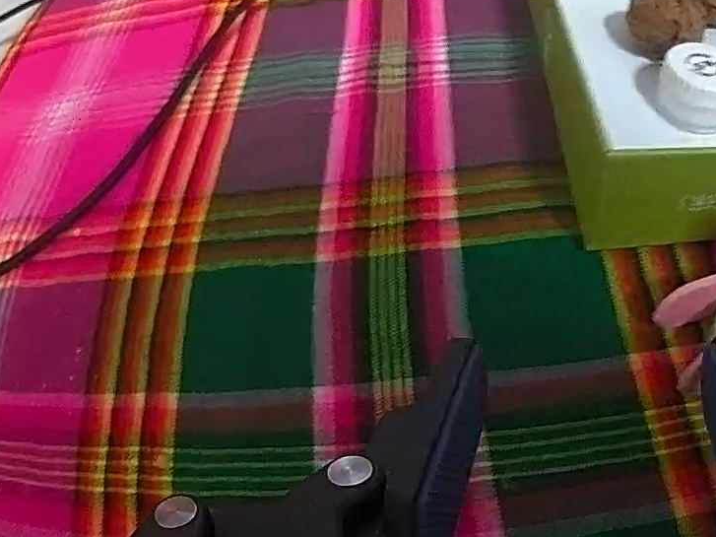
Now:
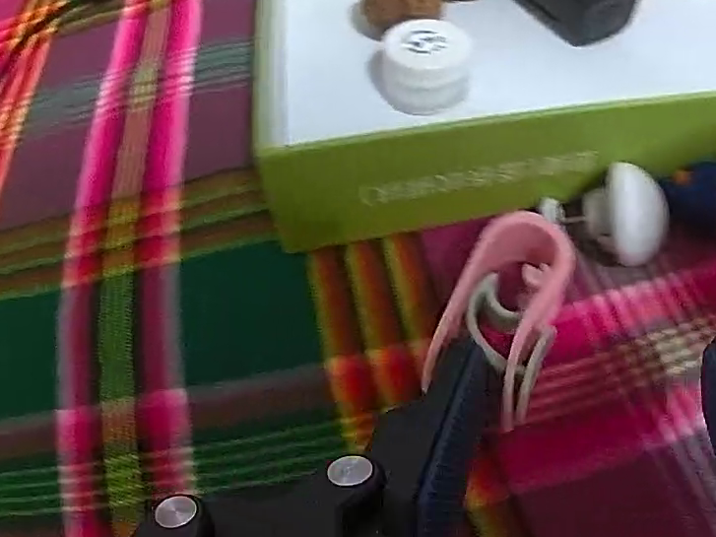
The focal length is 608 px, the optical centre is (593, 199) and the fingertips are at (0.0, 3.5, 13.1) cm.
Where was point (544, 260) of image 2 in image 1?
out of view
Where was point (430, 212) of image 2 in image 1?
out of view
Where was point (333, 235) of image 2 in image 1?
[638, 238]
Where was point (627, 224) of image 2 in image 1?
out of view
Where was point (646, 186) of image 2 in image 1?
out of view
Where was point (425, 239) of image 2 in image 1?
[715, 250]
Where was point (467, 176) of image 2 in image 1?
out of view
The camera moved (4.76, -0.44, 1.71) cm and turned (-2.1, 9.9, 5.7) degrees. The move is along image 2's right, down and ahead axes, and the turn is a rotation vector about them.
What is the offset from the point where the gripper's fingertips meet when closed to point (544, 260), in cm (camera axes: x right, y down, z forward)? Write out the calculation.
Same point in image 1: out of view, so can't triangulate
Depth ≈ 14.0 cm
Right of the camera = (x − centre x) × depth / focal length = (544 − 593) × 14.0 / 608 = -1.1 cm
Down from the camera = (y − centre y) × depth / focal length = (260 − 199) × 14.0 / 608 = 1.4 cm
From the fingertips = (right, down, depth) − fingertips = (-1.1, 1.4, 14.0) − (0.0, 3.5, 13.1) = (-1.1, -2.1, 0.9) cm
Between the fingers? maybe
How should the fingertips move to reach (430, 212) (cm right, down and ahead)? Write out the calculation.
Same point in image 1: out of view, so can't triangulate
Depth ≈ 14.4 cm
Right of the camera = (x − centre x) × depth / focal length = (430 − 593) × 14.4 / 608 = -3.9 cm
Down from the camera = (y − centre y) × depth / focal length = (212 − 199) × 14.4 / 608 = 0.3 cm
From the fingertips = (right, down, depth) − fingertips = (-3.9, 0.3, 14.4) − (0.0, 3.5, 13.1) = (-3.9, -3.2, 1.3) cm
Between the fingers? no
